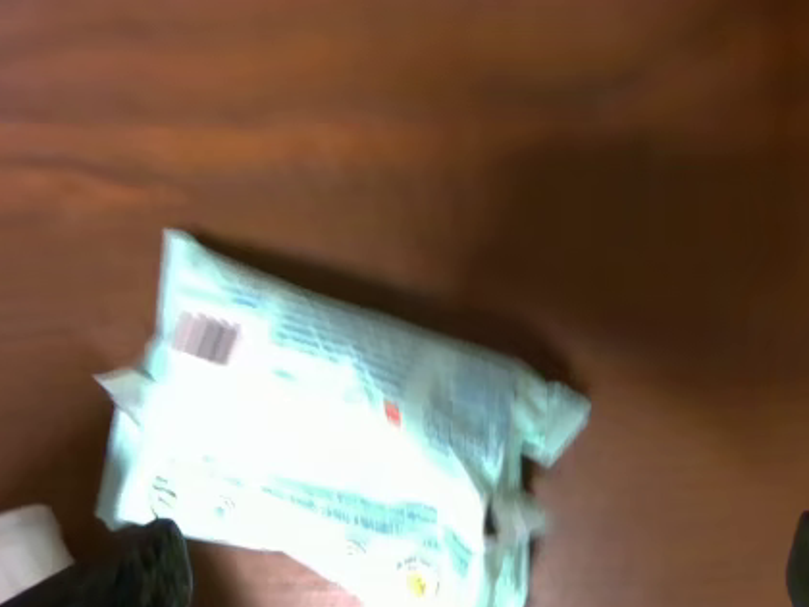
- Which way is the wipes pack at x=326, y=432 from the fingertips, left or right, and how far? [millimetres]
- left by 40 millimetres
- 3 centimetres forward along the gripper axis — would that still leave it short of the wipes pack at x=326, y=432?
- yep
